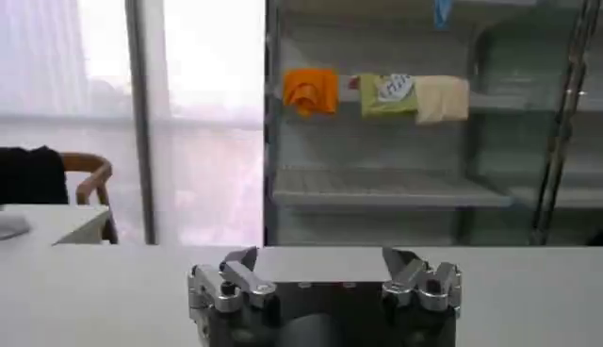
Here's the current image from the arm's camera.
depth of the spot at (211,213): 1.7 m
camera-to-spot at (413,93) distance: 1.1 m
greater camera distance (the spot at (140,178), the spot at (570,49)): the spot at (140,178)
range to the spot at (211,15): 1.5 m
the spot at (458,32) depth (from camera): 1.4 m
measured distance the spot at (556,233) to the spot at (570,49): 1.0 m
